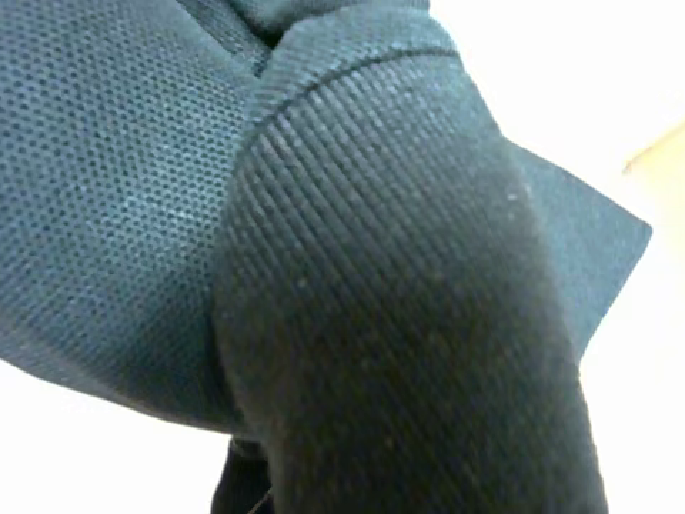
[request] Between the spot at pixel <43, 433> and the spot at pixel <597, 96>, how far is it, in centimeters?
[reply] 62.2 centimeters
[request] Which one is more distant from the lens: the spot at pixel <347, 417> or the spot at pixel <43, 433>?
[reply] The spot at pixel <43, 433>
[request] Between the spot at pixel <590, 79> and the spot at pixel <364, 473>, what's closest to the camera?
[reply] The spot at pixel <364, 473>
